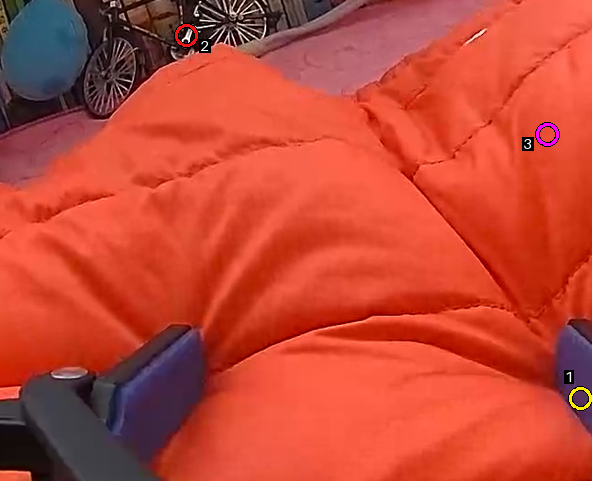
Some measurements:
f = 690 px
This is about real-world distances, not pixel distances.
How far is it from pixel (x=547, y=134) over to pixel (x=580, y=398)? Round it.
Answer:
It's about 8 centimetres.
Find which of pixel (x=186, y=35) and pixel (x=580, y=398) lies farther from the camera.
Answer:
Looks like pixel (x=186, y=35).
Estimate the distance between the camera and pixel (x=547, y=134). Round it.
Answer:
17 centimetres from the camera.
